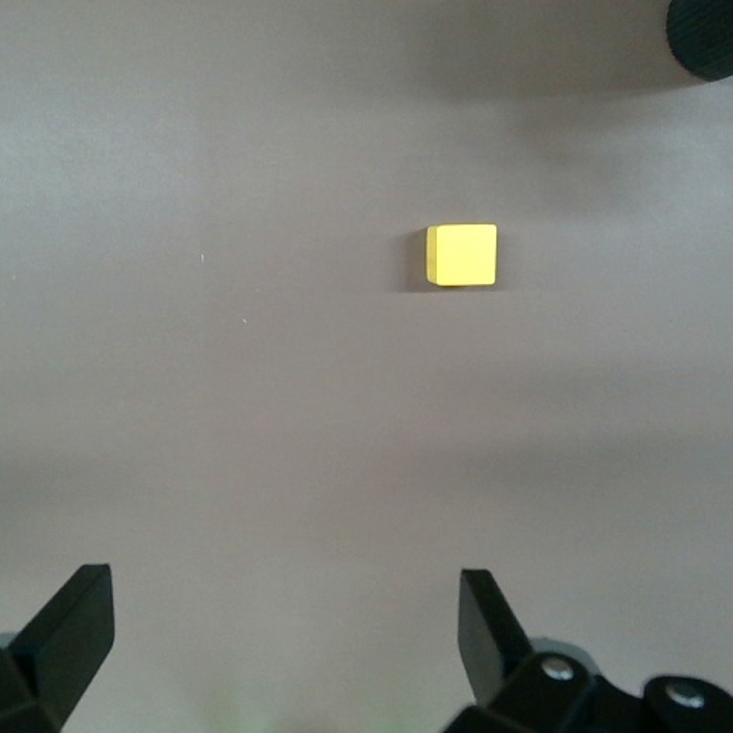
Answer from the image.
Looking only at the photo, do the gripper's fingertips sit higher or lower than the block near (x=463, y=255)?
In the photo, the gripper's fingertips appear lower than the block near (x=463, y=255).
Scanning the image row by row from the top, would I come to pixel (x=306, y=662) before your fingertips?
No.
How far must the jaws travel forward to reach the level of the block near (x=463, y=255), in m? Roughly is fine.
That'd be 0.34 meters.
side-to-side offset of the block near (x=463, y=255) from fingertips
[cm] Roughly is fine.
About 12 centimeters right.
